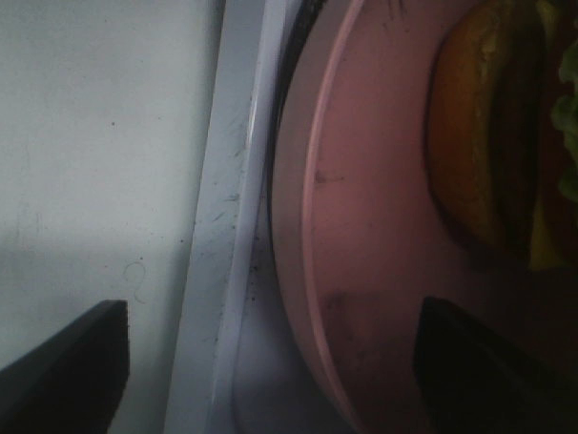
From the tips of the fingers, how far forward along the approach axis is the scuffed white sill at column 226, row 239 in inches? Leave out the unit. 1.8
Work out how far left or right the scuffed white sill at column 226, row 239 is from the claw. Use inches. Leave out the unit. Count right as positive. -0.6
